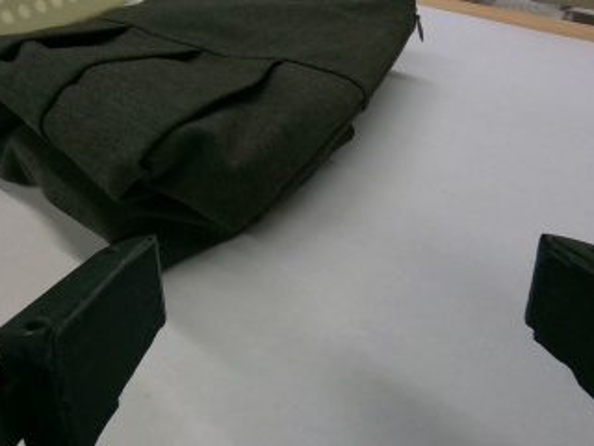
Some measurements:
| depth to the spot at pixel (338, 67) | 212 mm |
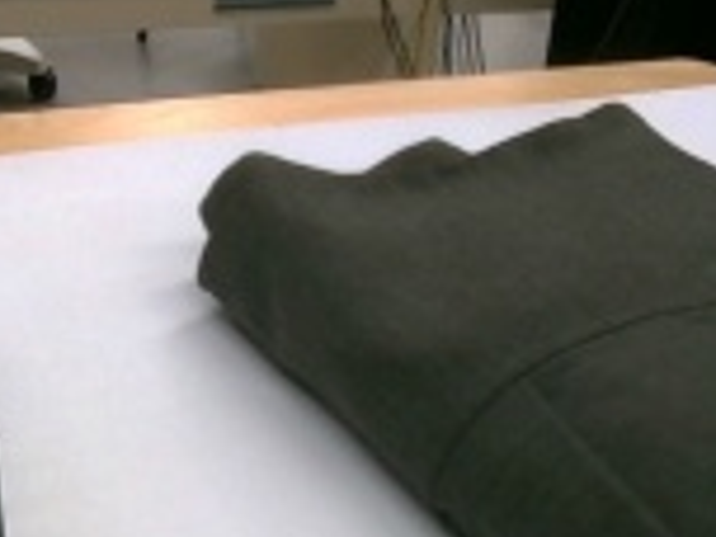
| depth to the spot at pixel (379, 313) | 282 mm |
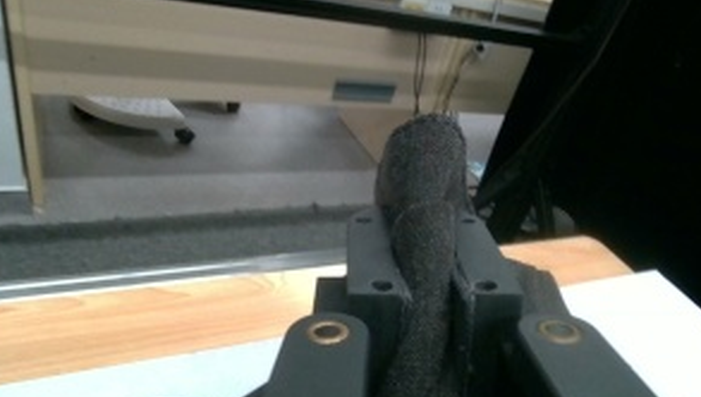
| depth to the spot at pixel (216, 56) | 1358 mm |
